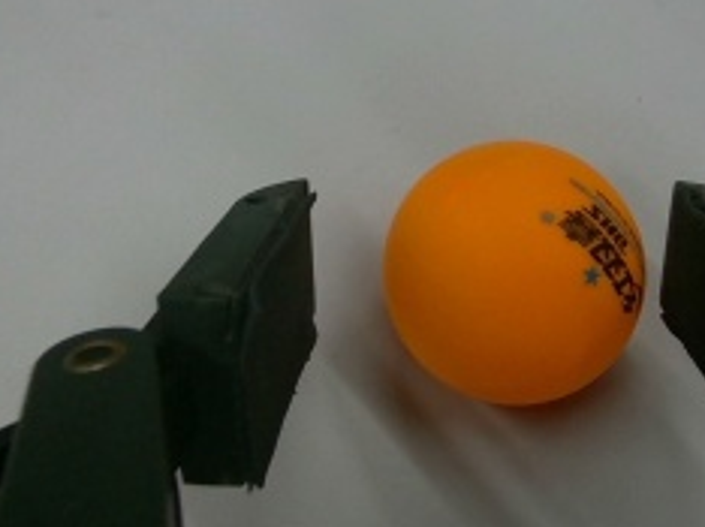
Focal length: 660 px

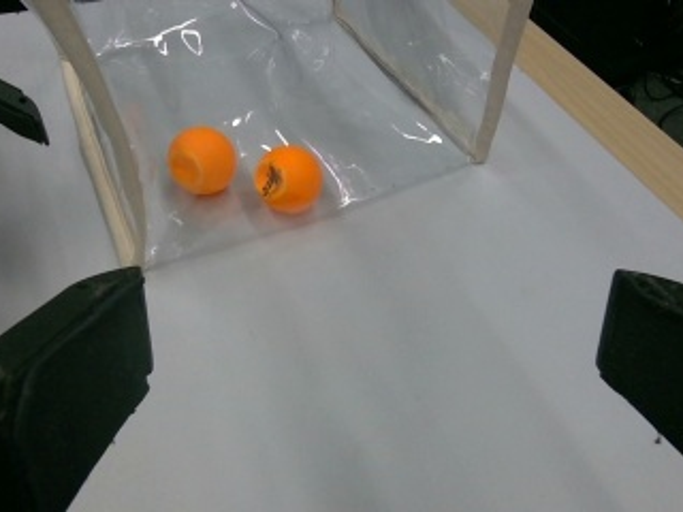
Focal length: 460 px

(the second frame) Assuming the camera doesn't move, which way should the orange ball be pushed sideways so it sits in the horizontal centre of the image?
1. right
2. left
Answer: 1. right
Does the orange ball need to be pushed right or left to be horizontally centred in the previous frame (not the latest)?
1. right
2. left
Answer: 2. left
